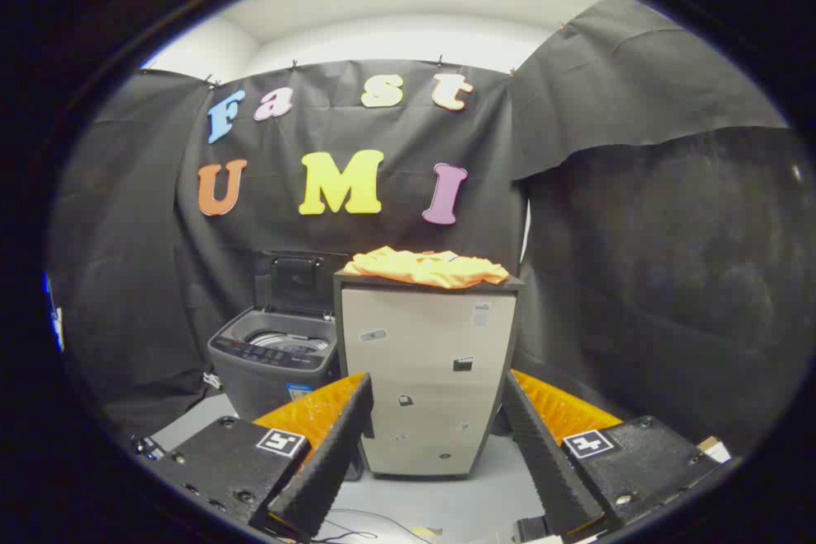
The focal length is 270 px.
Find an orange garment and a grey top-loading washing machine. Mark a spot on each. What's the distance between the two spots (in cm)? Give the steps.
Orange garment: at (426, 267), depth: about 54.9 cm
Grey top-loading washing machine: at (275, 368), depth: about 48.2 cm
Offset across the image: about 44.2 cm
Depth offset = 54.9 - 48.2 = 6.7 cm
Straight-line distance = sqrt(offset across the image^2 + depth offset^2) = sqrt(44.2^2 + 6.7^2) = 44.7 cm
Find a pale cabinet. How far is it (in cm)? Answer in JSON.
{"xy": [428, 376], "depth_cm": 54.8}
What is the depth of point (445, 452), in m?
0.63
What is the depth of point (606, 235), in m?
0.62
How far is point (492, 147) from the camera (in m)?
1.05
